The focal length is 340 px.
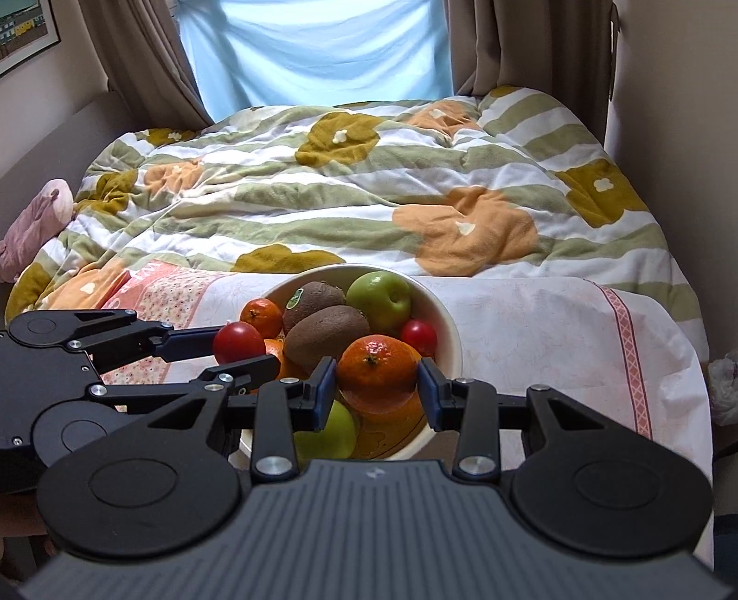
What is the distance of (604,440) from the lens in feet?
0.18

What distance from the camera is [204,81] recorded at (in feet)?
4.12

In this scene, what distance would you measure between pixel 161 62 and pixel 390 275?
4.992 feet

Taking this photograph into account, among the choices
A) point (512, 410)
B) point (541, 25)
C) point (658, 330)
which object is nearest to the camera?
point (512, 410)

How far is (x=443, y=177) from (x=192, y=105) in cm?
124.6

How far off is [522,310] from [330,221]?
47.6cm

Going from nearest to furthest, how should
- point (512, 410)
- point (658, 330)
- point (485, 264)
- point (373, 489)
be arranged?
point (373, 489) < point (512, 410) < point (658, 330) < point (485, 264)

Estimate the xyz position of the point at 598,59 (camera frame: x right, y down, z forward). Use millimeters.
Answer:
(795, -819, 775)

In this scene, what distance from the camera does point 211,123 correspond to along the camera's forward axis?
1.33 metres

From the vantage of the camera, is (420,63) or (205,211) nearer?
(205,211)

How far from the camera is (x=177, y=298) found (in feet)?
1.25

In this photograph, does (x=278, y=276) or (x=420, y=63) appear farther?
(x=420, y=63)

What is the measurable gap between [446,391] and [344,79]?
1.46 metres

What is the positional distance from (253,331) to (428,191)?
23.69 inches

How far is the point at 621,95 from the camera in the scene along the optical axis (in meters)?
0.79

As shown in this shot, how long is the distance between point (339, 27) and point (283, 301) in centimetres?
130.3

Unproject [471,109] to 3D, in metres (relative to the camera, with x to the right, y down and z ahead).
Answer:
(0.333, -0.616, 0.968)

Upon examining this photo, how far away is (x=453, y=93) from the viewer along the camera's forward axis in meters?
1.10

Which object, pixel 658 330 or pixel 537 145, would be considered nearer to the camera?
pixel 658 330

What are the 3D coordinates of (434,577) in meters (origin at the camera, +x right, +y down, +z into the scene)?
(0.008, 0.037, 0.034)

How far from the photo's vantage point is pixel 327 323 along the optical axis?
0.796 feet

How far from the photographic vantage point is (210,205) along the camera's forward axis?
811mm

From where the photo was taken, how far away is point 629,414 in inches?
8.50
